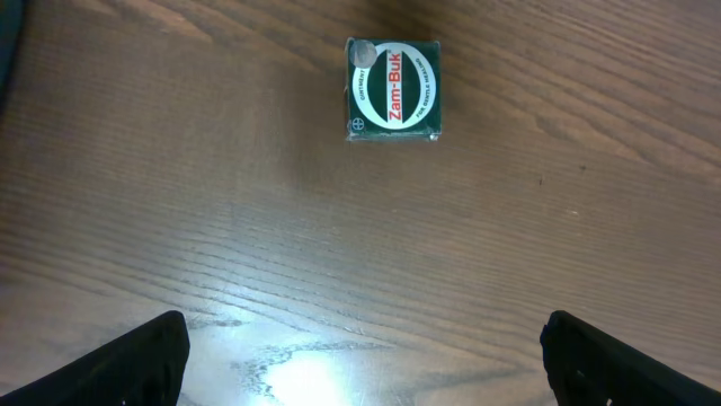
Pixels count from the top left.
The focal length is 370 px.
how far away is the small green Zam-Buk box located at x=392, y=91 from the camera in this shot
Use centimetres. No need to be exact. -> 24 centimetres
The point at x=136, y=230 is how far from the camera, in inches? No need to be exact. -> 10 inches
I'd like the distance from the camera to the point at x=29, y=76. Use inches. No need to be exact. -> 9 inches
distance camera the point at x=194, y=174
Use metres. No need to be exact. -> 0.25 metres
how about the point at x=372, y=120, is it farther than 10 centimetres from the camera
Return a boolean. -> true
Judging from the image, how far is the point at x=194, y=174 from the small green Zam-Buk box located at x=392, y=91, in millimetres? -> 143 millimetres
